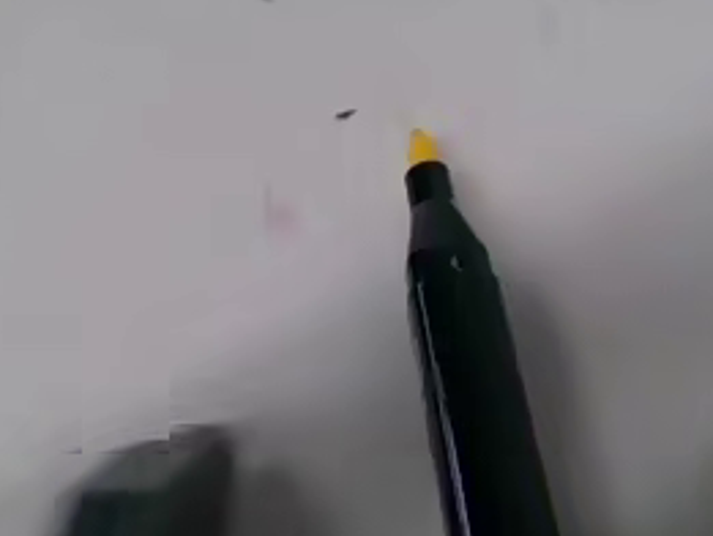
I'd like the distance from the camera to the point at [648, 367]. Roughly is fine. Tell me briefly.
116 mm from the camera.
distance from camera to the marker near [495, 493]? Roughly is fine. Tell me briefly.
About 94 mm.
